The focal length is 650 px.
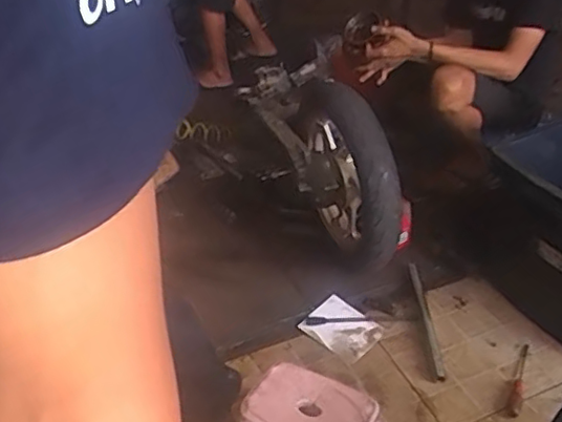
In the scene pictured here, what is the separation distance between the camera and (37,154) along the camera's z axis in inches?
7.82

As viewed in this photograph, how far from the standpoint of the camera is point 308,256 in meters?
1.997

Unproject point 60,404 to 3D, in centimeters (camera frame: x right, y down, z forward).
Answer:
(-7.5, 6.6, 22.3)

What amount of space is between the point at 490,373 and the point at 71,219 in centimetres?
144.9

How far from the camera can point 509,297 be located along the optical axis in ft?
5.524

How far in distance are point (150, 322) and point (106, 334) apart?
24mm

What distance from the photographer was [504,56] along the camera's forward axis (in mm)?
1898

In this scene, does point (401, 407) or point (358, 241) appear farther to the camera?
point (358, 241)

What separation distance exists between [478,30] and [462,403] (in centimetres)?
118.0

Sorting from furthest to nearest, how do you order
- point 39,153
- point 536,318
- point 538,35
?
point 538,35
point 536,318
point 39,153

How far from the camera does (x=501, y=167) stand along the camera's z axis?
1.806 m

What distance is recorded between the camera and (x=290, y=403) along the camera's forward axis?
4.278 ft

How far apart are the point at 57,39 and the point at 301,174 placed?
151.3cm

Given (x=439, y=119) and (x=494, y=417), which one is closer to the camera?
(x=494, y=417)

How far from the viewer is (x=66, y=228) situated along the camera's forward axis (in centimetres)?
20.8

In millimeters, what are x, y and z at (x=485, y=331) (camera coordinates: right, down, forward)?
(505, 296, 1588)

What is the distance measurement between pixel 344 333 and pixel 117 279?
1430 millimetres

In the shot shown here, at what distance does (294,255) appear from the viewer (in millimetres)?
2025

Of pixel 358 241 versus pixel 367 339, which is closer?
pixel 367 339

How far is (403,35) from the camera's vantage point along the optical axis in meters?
1.829

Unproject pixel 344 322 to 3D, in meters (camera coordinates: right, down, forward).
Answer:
(0.161, 0.283, 1.642)

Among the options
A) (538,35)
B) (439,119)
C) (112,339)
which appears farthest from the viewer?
(439,119)

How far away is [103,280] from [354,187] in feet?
4.792
